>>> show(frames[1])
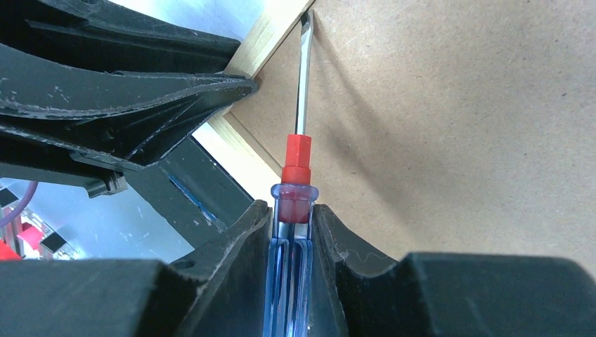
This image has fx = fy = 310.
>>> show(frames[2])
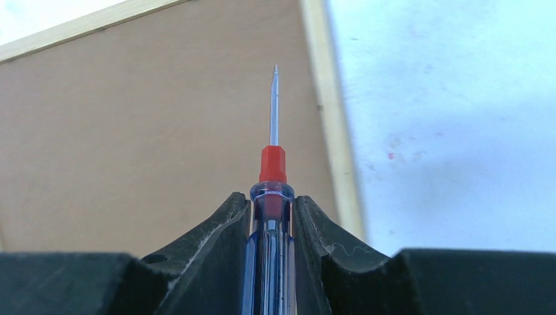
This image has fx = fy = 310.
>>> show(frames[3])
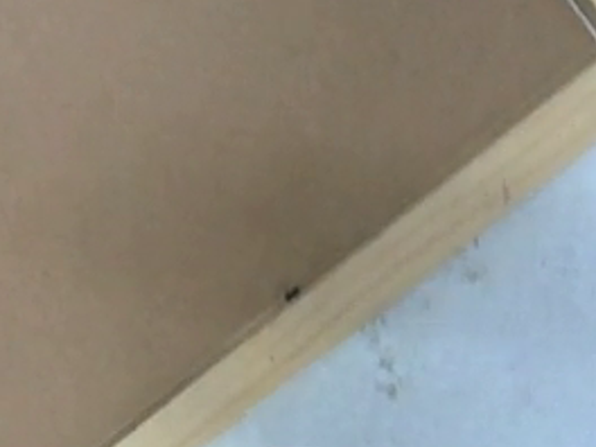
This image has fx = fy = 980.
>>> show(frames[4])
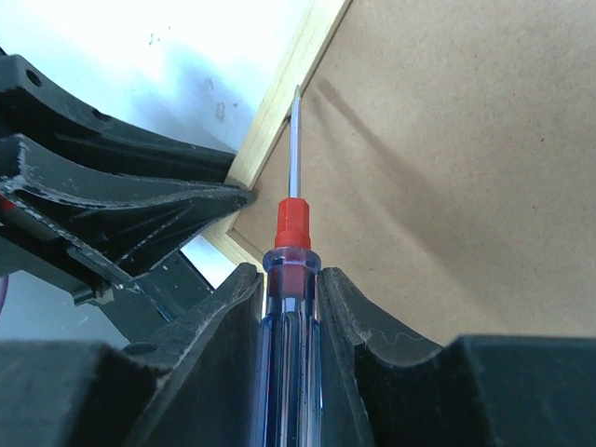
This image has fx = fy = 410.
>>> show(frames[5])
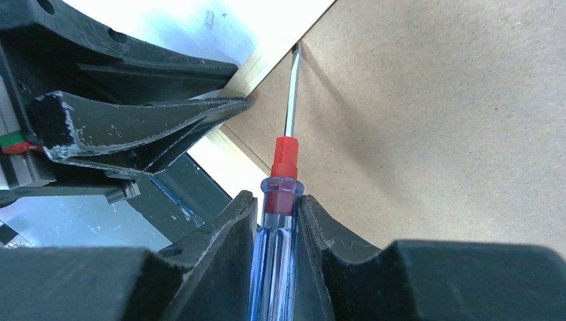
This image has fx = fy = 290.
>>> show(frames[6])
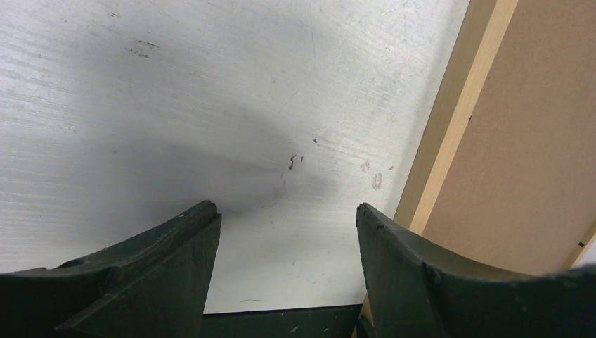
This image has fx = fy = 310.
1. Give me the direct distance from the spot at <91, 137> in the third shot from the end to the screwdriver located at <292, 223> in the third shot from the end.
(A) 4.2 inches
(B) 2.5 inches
A
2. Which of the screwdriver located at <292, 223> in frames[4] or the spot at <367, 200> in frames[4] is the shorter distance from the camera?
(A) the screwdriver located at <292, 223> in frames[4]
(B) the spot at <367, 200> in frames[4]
A
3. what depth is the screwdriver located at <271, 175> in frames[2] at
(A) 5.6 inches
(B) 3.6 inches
A
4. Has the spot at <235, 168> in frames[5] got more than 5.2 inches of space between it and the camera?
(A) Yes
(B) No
A
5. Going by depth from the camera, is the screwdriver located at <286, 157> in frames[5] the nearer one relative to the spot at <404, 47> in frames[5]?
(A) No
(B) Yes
B
